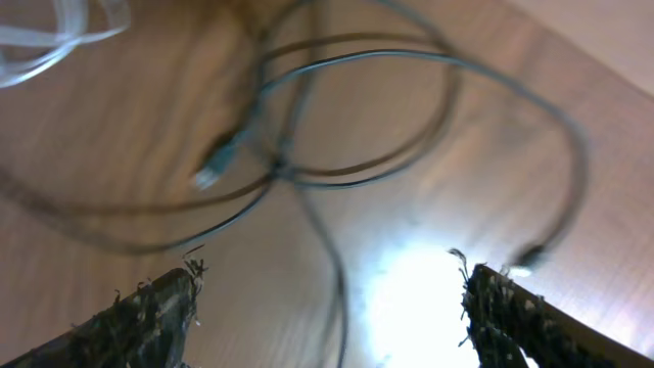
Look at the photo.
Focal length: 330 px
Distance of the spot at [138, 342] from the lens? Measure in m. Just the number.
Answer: 0.07
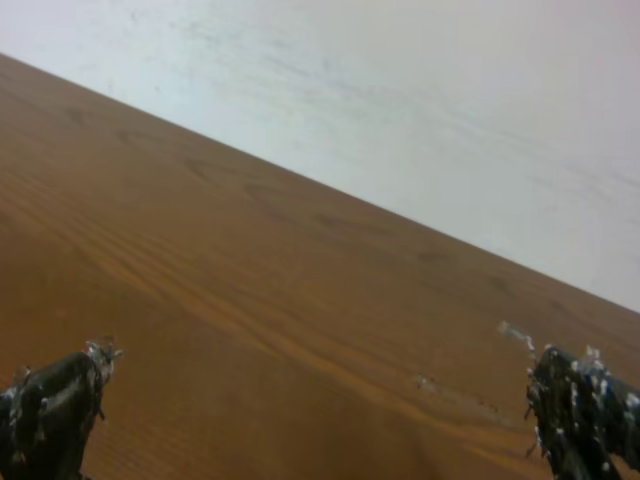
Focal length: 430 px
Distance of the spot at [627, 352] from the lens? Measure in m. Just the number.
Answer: 0.49
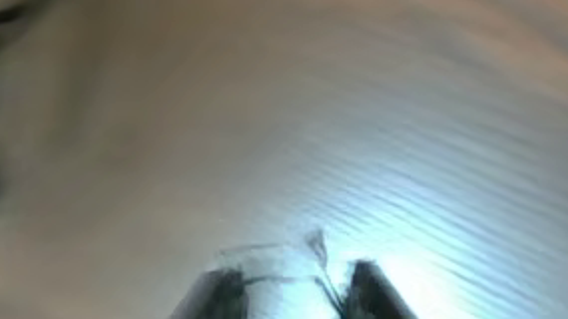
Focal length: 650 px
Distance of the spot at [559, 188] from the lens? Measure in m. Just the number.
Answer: 0.21
